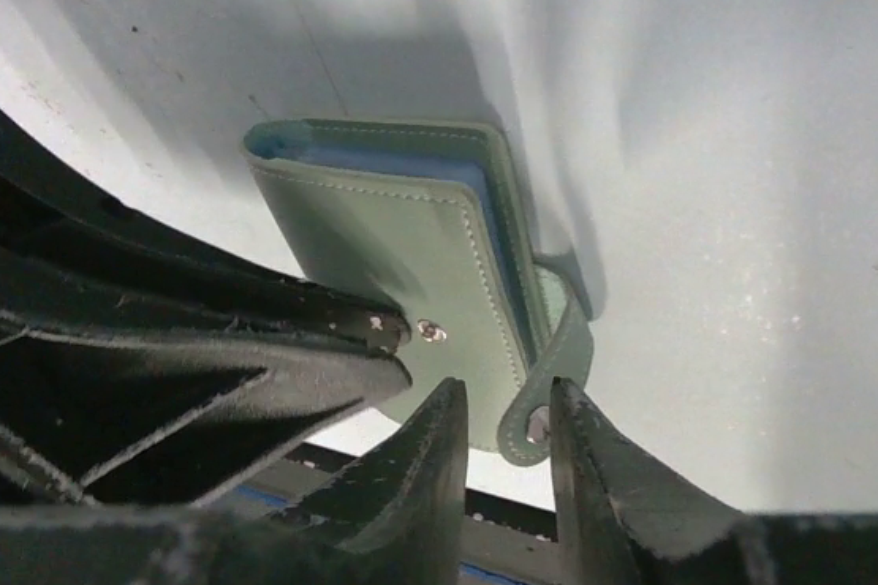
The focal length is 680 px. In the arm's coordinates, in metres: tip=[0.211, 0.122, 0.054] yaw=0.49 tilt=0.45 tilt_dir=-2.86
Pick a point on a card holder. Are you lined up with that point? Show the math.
Card holder: at (389, 193)
Spot straight below the gripper: (581, 268)
Offset right in the image ≈ -0.042 m
Offset up in the image ≈ 0.023 m
Image right, in the arm's axes = (cos(yaw), sin(yaw)) = (cos(0.49), sin(0.49)) = (0.882, 0.471)
Image up, in the arm's axes = (-sin(yaw), cos(yaw)) = (-0.471, 0.882)
Move = offset right × image right + offset up × image up = -0.042 × (0.882, 0.471) + 0.023 × (-0.471, 0.882) = (-0.048, 0.001) m
New position = tip + move = (0.211, 0.122) + (-0.048, 0.001) = (0.163, 0.123) m
Distance to move = √((-0.048)² + 0.001²) = 0.048 m
Lined up (within 0.02 m)? 0.048 ≥ 0.02, so no
